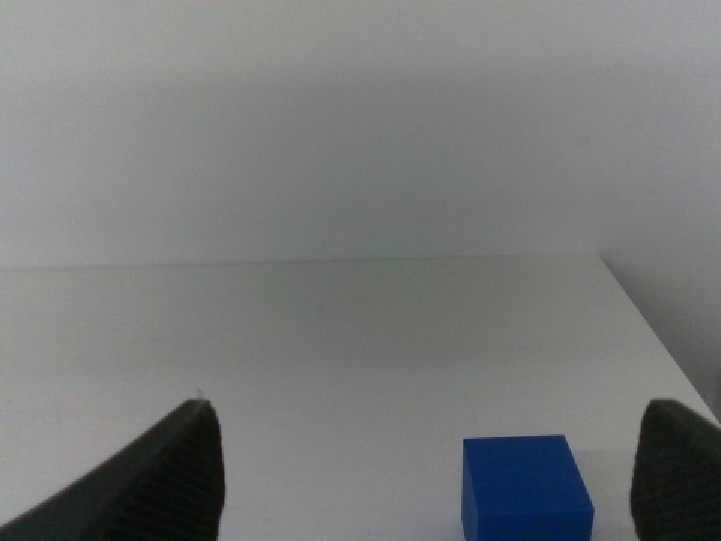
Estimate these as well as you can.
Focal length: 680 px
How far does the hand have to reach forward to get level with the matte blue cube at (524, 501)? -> 5.9 inches forward.
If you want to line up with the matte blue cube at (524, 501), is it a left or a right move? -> Right, that's it.
